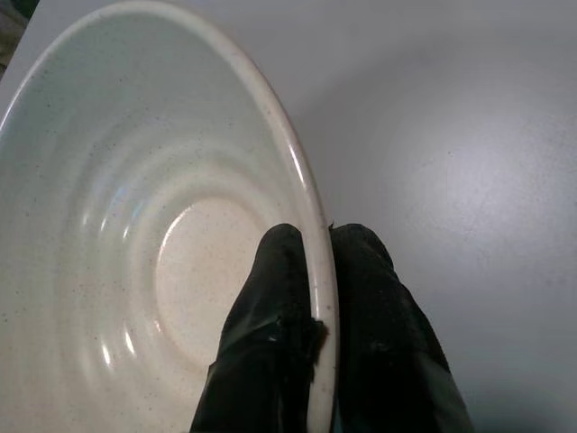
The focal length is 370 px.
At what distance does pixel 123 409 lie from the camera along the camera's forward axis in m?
0.138

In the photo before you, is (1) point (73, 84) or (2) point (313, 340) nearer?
(2) point (313, 340)

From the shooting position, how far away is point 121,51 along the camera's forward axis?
0.367 feet

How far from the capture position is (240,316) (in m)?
0.063

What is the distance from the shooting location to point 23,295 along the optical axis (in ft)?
0.495

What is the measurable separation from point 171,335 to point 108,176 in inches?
2.71

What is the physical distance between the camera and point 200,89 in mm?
110

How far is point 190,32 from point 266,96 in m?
0.030

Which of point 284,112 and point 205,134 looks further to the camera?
point 205,134

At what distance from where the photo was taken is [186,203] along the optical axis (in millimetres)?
141

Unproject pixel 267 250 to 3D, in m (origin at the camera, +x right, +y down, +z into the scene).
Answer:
(-0.004, 0.007, 0.072)

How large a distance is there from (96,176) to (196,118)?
58 mm

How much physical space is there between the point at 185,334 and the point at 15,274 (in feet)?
0.278

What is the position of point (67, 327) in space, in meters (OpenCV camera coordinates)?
(-0.092, 0.048, 0.152)

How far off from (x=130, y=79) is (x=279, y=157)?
0.266ft

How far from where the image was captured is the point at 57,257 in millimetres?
155

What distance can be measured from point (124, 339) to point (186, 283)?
3.9cm

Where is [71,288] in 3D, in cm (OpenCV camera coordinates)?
(-9.2, 3.2, 15.5)

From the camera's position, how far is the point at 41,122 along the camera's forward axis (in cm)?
13.7

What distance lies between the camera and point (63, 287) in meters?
0.155

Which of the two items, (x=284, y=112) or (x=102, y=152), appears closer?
(x=284, y=112)
